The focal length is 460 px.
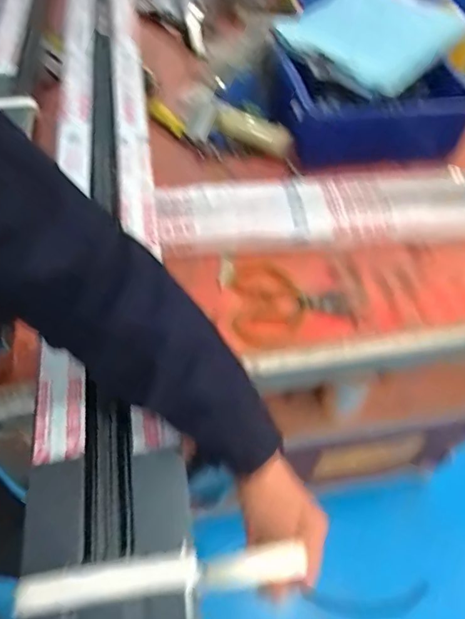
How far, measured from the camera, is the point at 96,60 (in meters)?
0.86

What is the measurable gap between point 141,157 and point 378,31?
69.7cm

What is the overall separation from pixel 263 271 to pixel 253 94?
1.311 feet

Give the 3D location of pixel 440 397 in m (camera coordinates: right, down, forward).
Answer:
(0.408, 0.173, 0.917)

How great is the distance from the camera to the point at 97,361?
0.39 meters

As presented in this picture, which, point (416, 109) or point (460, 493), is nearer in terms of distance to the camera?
point (416, 109)

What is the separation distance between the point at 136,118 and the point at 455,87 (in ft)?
1.65

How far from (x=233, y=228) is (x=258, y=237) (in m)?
0.04

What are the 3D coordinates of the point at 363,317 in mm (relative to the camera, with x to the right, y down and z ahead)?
(168, 10, 601)

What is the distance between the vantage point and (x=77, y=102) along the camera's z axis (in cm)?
75.4

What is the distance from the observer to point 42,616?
13.36 inches

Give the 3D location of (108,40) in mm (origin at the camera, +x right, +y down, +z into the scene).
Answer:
(-236, -513, 889)

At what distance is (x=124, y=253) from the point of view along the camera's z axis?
36.8cm

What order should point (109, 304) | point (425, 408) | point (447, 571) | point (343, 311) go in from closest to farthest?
point (109, 304), point (343, 311), point (425, 408), point (447, 571)

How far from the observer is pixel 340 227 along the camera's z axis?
0.65m

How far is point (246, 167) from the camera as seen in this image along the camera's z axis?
0.75 meters

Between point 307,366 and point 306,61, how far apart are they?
518 millimetres

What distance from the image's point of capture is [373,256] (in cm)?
65.0

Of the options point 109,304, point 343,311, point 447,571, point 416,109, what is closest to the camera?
point 109,304

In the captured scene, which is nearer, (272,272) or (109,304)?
(109,304)

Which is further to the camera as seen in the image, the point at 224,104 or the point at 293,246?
the point at 224,104

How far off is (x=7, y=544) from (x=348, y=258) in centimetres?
60.4

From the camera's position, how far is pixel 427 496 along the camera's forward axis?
173.9cm
